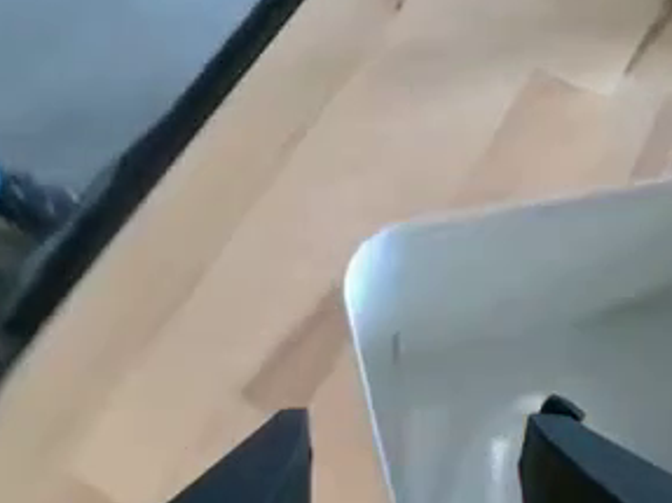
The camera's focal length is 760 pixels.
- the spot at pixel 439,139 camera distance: 42.5 centimetres
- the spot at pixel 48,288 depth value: 38.7 centimetres
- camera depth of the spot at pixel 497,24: 45.9 centimetres
